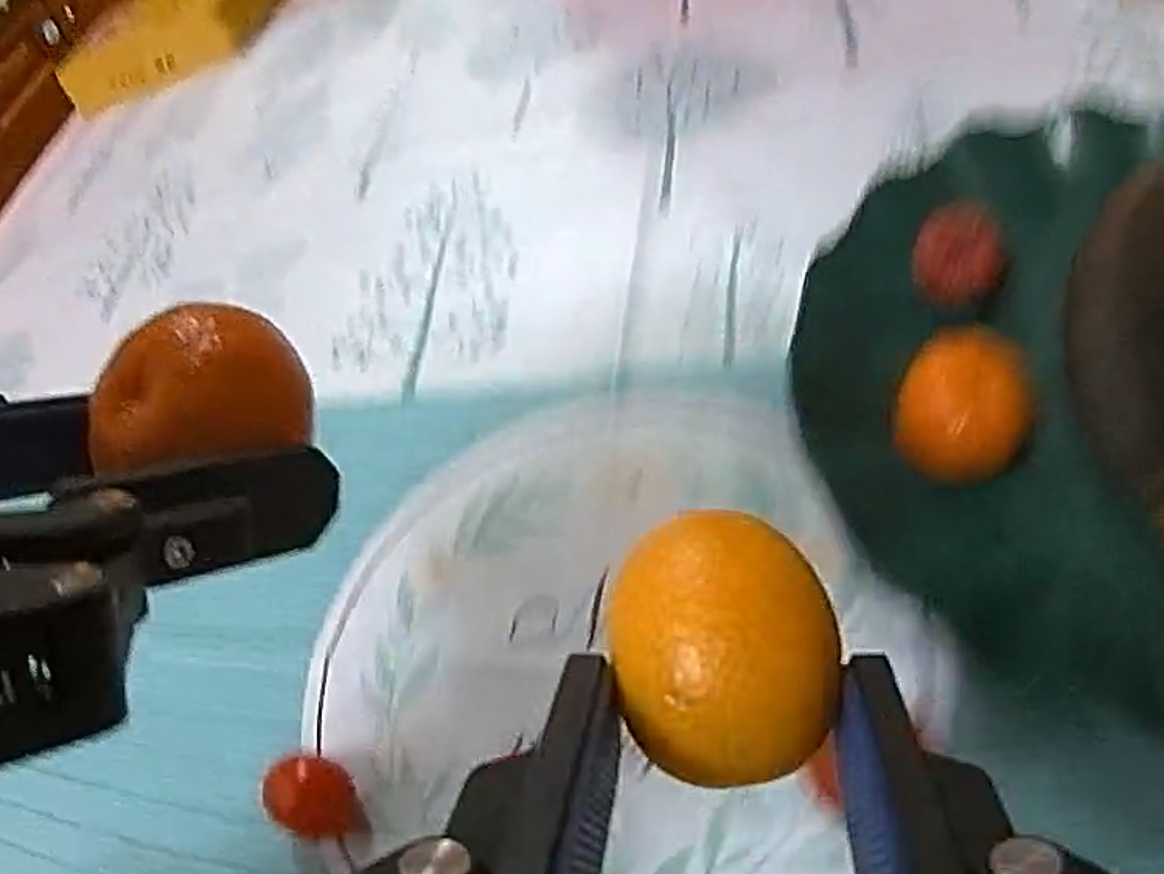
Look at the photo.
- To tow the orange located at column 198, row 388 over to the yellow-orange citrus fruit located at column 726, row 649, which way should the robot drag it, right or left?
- Right.
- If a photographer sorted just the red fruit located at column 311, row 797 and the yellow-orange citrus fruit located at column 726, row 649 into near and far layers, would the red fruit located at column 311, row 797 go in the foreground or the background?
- The background.
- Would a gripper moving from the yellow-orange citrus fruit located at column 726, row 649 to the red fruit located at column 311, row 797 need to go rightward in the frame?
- No.
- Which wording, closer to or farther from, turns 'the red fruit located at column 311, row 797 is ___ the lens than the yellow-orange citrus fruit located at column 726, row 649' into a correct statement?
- Farther from.
